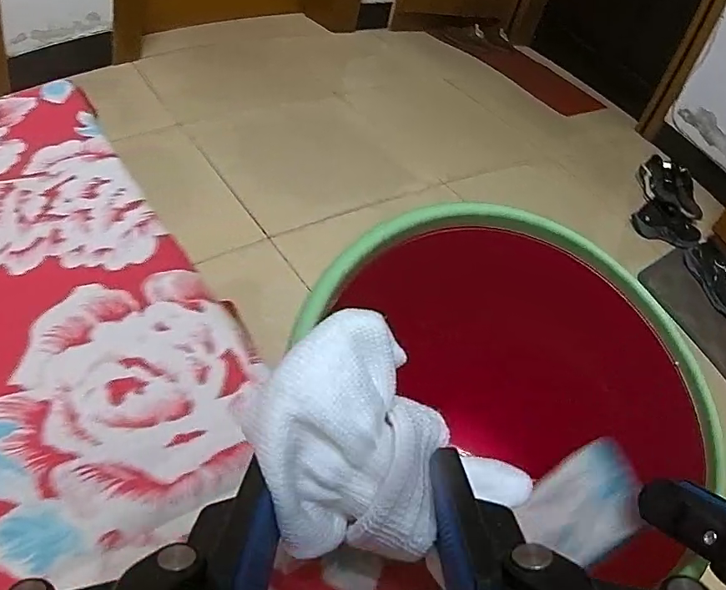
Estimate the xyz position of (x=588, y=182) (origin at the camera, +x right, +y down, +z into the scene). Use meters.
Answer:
(0.710, -0.365, 1.490)

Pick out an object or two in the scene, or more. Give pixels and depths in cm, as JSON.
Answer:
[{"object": "crumpled white tissue wad", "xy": [348, 429], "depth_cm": 10.3}, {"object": "red floral cloth", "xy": [106, 379], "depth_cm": 16.0}]

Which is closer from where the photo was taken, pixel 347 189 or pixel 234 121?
pixel 347 189

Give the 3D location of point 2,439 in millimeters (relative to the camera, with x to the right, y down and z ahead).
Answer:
(-121, 46, 135)

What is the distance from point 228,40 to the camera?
1.650 metres

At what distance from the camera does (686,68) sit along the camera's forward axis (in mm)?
1674

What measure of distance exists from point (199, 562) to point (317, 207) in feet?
3.534

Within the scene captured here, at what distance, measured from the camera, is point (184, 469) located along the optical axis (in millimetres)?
145

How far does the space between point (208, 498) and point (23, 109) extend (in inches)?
10.95

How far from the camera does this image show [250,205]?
3.539ft

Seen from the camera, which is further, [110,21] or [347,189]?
[110,21]

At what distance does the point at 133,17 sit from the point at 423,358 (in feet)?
5.116

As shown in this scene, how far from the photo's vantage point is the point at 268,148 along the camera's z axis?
1233 millimetres

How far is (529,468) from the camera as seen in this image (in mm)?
415

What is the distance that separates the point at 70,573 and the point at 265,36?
195.0 cm

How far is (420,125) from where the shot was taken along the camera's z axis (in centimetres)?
147.0

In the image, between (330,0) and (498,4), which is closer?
(330,0)

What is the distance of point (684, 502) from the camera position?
150 mm
